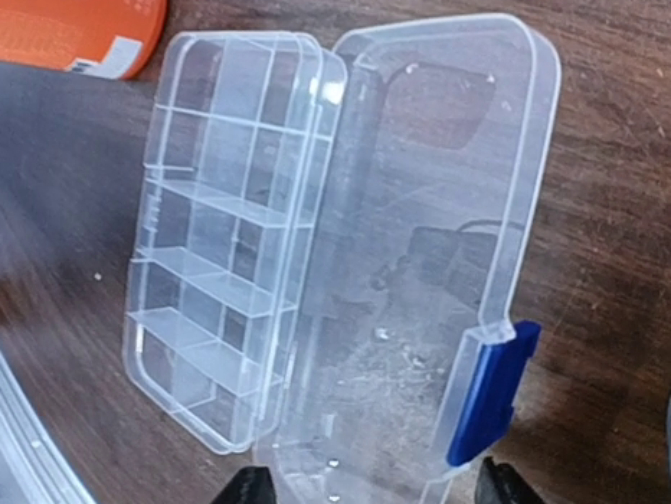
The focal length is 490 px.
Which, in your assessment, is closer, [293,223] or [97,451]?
[293,223]

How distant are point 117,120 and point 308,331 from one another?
0.464 feet

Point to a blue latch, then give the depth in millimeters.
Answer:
[490, 390], 74 millimeters

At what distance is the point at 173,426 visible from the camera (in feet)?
0.626

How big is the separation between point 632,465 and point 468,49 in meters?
0.105

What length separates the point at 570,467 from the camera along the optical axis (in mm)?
98

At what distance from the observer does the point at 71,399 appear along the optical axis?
25.8 centimetres

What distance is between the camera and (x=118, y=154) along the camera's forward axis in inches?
8.05

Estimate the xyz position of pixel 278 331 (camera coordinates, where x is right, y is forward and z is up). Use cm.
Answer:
(-1.6, 13.8, -2.3)

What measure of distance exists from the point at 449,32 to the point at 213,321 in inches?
4.29

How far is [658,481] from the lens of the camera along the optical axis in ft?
0.281

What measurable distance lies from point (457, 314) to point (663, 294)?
0.158 feet

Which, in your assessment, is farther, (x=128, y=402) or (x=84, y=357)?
(x=84, y=357)

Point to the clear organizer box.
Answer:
[232, 234]

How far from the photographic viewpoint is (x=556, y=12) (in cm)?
9.4

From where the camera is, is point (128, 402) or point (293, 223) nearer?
point (293, 223)

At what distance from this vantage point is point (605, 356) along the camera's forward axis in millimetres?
94

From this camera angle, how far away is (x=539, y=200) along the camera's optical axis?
0.331 feet

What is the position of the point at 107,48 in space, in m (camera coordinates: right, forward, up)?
(-0.092, 0.169, 0.080)
